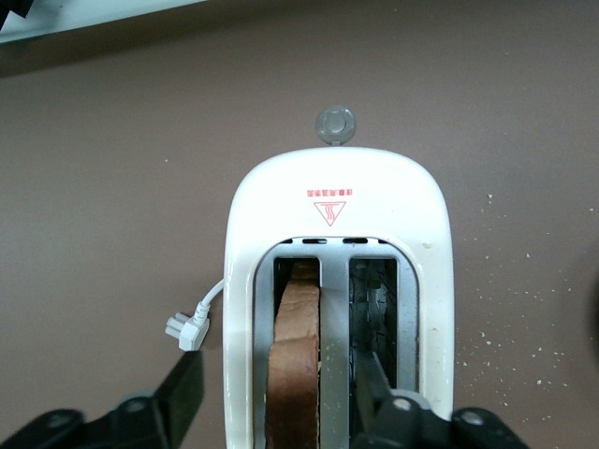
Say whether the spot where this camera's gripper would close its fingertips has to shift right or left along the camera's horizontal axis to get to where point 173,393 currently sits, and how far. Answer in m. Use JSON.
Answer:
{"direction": "left", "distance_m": 0.033}

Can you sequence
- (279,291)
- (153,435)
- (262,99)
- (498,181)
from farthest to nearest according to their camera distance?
(262,99) > (498,181) > (279,291) > (153,435)

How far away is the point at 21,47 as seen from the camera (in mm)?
393

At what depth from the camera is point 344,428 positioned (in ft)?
0.65

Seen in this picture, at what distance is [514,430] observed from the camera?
0.34m

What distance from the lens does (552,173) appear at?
331mm

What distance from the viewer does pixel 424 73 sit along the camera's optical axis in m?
0.34

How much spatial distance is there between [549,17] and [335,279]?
0.33 metres

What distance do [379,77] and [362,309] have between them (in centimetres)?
24.4

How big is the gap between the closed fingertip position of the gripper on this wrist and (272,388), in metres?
0.03

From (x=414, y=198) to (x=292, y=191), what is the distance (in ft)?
0.21

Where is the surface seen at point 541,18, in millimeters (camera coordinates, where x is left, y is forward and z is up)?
(-219, 331, 193)

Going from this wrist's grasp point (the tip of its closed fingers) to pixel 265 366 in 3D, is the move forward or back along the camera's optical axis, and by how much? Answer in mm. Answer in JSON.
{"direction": "forward", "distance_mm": 38}

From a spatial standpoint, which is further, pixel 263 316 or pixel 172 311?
pixel 172 311

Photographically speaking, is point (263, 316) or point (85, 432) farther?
point (263, 316)

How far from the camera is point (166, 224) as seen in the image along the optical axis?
375mm

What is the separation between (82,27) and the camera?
38.5 cm

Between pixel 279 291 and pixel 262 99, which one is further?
pixel 262 99

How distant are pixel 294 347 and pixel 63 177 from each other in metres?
0.37

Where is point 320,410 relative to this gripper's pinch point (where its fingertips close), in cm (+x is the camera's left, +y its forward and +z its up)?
(-2.0, 3.5, -3.8)

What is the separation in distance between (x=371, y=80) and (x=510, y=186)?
0.17 m

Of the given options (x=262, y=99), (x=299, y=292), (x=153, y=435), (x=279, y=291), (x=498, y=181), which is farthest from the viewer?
(x=262, y=99)

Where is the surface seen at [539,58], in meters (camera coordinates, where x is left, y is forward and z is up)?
(-0.218, 0.331, 0.157)

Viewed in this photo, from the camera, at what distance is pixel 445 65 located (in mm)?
341

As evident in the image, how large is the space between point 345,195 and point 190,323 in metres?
0.23

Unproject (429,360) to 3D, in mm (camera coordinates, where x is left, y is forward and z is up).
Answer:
(-65, 187, -68)

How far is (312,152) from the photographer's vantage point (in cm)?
19.8
